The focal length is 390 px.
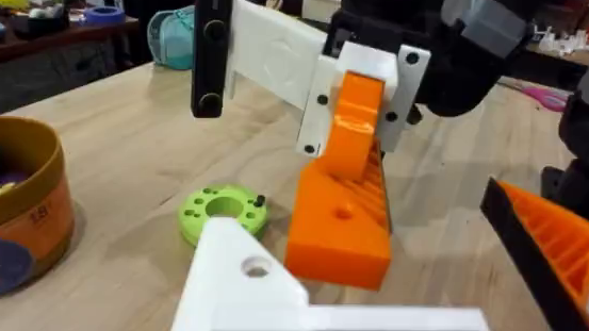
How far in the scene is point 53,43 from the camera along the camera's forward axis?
1.314m

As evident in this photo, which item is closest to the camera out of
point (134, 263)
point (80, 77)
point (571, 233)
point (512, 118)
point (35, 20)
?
point (571, 233)

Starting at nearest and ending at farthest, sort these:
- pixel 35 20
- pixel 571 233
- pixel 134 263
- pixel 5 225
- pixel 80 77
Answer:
pixel 571 233 < pixel 5 225 < pixel 134 263 < pixel 35 20 < pixel 80 77

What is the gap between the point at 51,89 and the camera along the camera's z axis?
2.455 metres

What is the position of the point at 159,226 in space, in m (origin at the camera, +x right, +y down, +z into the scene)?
(-0.136, 0.061, 0.395)

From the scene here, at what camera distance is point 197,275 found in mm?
104

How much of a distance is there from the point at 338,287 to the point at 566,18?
6.357 ft

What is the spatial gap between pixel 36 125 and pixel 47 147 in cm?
2.1

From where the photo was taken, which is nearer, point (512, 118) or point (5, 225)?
point (5, 225)

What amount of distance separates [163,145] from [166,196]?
11.1cm

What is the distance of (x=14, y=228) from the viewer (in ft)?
0.936

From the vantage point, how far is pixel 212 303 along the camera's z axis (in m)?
0.094

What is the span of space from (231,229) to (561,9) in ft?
6.871

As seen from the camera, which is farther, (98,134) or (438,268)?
(98,134)

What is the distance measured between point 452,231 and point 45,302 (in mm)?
390

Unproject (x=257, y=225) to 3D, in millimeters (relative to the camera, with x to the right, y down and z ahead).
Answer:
(-35, 57, 370)

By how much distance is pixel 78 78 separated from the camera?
2602mm

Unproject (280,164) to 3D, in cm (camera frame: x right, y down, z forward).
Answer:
(-1.8, -0.1, 50.4)

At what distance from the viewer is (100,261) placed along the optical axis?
0.352m

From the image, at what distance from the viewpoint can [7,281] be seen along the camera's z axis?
305mm

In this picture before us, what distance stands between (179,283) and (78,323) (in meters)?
0.078

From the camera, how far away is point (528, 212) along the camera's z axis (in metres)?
0.143
